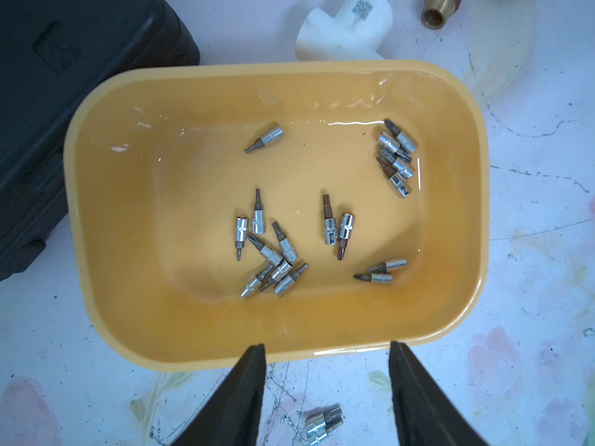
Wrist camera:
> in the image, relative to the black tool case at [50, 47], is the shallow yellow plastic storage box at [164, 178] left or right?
right
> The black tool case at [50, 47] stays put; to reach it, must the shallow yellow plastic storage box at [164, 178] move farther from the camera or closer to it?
closer
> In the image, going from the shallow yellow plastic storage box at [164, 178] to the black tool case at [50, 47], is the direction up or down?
up
